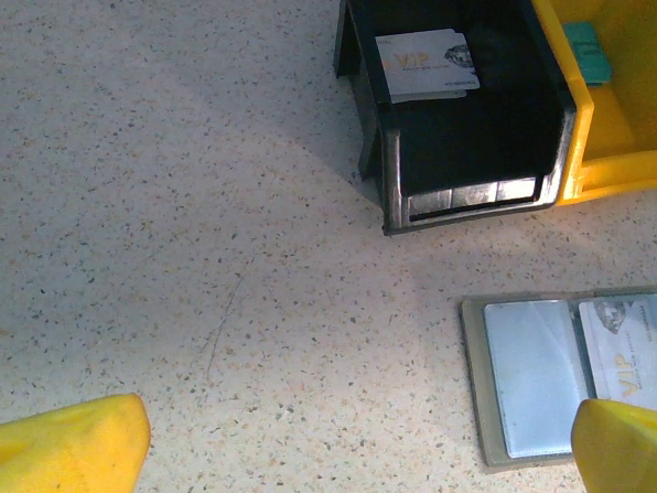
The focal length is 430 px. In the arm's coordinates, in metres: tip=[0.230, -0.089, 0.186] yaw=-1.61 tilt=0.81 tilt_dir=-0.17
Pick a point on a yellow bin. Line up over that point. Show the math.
Yellow bin: pixel (639, 170)
Where the gripper would land: (318, 414)
Error right in the picture ~ 0.211 m
Error up in the picture ~ 0.159 m
Picture right, in the arm's axes = (cos(yaw), sin(yaw)) = (cos(-1.61), sin(-1.61)) = (-0.039, -0.999)
Picture up, in the arm's axes = (-sin(yaw), cos(yaw)) = (0.999, -0.039)
Move = error right * picture right + error up * picture up = 0.211 * (-0.039, -0.999) + 0.159 * (0.999, -0.039) = (0.151, -0.217) m
Goal = tip + move = (0.230, -0.089) + (0.151, -0.217) = (0.381, -0.306) m
Length of the move = sqrt(0.151**2 + (-0.217)**2) = 0.264 m
Lined up already (within 0.02 m)? 0.264 >= 0.02, so no
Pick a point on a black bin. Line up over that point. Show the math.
Black bin: pixel (474, 201)
Where the gripper would land: (318, 414)
Error right in the picture ~ 0.093 m
Error up in the picture ~ 0.130 m
Picture right, in the arm's axes = (cos(yaw), sin(yaw)) = (cos(-1.61), sin(-1.61)) = (-0.039, -0.999)
Picture up, in the arm's axes = (-sin(yaw), cos(yaw)) = (0.999, -0.039)
Move = error right * picture right + error up * picture up = 0.093 * (-0.039, -0.999) + 0.130 * (0.999, -0.039) = (0.126, -0.098) m
Goal = tip + move = (0.230, -0.089) + (0.126, -0.098) = (0.356, -0.187) m
Length of the move = sqrt(0.126**2 + (-0.098)**2) = 0.160 m
Lined up already (within 0.02 m)? 0.160 >= 0.02, so no
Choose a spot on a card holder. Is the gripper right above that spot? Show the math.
Card holder: pixel (526, 377)
Where the gripper would land: (318, 414)
Error right in the picture ~ 0.131 m
Error up in the picture ~ 0.023 m
Picture right, in the arm's axes = (cos(yaw), sin(yaw)) = (cos(-1.61), sin(-1.61)) = (-0.039, -0.999)
Picture up, in the arm's axes = (-sin(yaw), cos(yaw)) = (0.999, -0.039)
Move = error right * picture right + error up * picture up = 0.131 * (-0.039, -0.999) + 0.023 * (0.999, -0.039) = (0.018, -0.132) m
Goal = tip + move = (0.230, -0.089) + (0.018, -0.132) = (0.248, -0.221) m
Length of the move = sqrt(0.018**2 + (-0.132)**2) = 0.133 m
Lined up (within 0.02 m)? 0.133 >= 0.02, so no
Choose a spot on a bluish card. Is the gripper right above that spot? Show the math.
Bluish card: pixel (590, 53)
Where the gripper would land: (318, 414)
Error right in the picture ~ 0.217 m
Error up in the picture ~ 0.290 m
Picture right, in the arm's axes = (cos(yaw), sin(yaw)) = (cos(-1.61), sin(-1.61)) = (-0.039, -0.999)
Picture up, in the arm's axes = (-sin(yaw), cos(yaw)) = (0.999, -0.039)
Move = error right * picture right + error up * picture up = 0.217 * (-0.039, -0.999) + 0.290 * (0.999, -0.039) = (0.281, -0.228) m
Goal = tip + move = (0.230, -0.089) + (0.281, -0.228) = (0.511, -0.317) m
Length of the move = sqrt(0.281**2 + (-0.228)**2) = 0.362 m
Lined up (within 0.02 m)? 0.362 >= 0.02, so no
